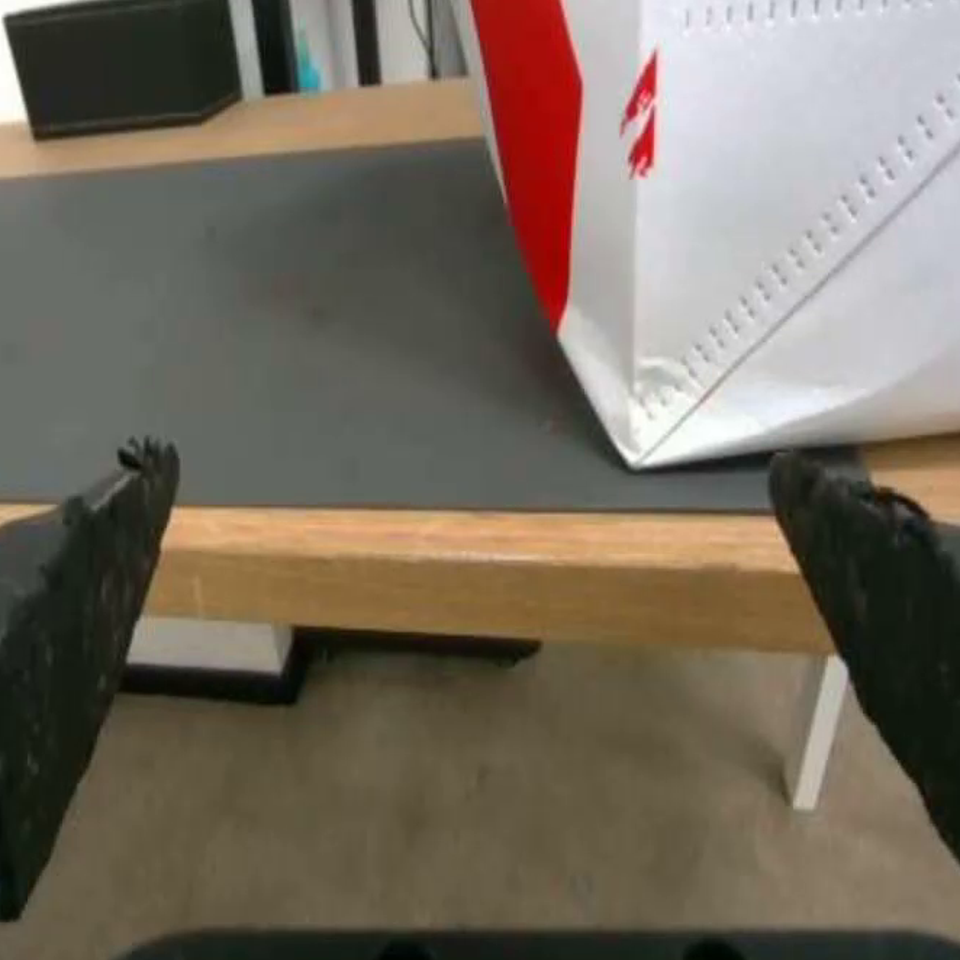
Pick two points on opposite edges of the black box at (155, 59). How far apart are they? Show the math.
Physical size ≈ 22.4 cm
Edge pixels: (19, 78), (233, 49)
Apparent size = sqrt((233 - 19)^2 + (78 - 49)^2) = 216 px
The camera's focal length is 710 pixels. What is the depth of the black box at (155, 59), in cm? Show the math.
Distance = focal length * physical size / apparent size = 710 * 22.4 / 216 = 73.6 cm
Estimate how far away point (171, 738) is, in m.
1.22
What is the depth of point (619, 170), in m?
0.20
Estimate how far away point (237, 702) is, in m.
1.26
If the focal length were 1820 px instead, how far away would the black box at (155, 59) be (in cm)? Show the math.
Distance = focal length * physical size / apparent size = 1820 * 22.4 / 216 = 188.7 cm
